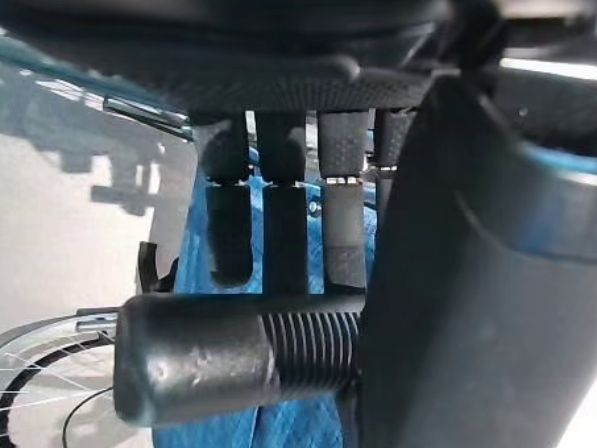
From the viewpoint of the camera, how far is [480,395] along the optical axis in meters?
0.05

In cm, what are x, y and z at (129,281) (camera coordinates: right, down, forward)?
(-35.6, 12.3, 86.8)

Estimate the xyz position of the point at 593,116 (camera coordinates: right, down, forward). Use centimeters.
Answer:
(3.4, -1.2, 4.5)

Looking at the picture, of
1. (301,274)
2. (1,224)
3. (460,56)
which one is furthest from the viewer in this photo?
(1,224)

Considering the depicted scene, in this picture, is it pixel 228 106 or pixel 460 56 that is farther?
pixel 228 106

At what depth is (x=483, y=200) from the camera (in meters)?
0.04

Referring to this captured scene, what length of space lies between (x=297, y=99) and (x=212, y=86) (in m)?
0.02

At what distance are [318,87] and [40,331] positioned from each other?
35.90 inches

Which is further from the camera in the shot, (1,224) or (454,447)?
(1,224)

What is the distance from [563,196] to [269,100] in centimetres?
6.2

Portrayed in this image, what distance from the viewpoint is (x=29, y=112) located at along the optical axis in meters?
0.69

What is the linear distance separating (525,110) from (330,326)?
75mm

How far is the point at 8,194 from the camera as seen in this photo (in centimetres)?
71.1

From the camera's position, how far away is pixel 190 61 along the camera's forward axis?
57mm

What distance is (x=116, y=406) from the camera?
0.10 metres

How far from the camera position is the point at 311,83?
0.07 m

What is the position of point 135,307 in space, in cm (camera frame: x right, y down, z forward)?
(-4.0, 2.1, 10.1)

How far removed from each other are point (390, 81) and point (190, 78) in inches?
1.22

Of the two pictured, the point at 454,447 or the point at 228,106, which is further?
the point at 228,106

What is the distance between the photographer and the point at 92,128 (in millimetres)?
748

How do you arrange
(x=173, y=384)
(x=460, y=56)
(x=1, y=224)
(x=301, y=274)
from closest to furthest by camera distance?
(x=460, y=56) < (x=173, y=384) < (x=301, y=274) < (x=1, y=224)

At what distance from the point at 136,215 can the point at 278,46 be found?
0.85 metres

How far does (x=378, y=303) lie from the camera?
6.1cm
